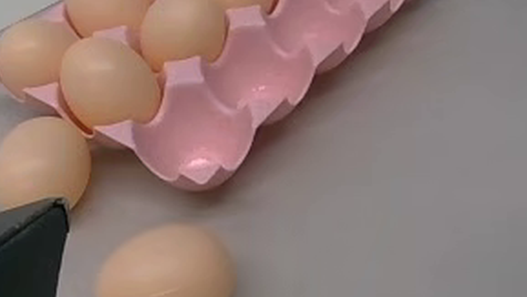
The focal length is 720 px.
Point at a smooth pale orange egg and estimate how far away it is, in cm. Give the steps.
Location: (110, 86)
Edges: (61, 81), (157, 81)
Size in the image = 157 - 61 = 96 px
True size ≈ 3.9 cm
Distance from the camera = focal length × true size / size in the image = 720 × 3.9 / 96 = 29.2 cm
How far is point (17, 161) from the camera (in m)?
0.265
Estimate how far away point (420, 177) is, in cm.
28.0
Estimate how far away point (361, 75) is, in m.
0.331
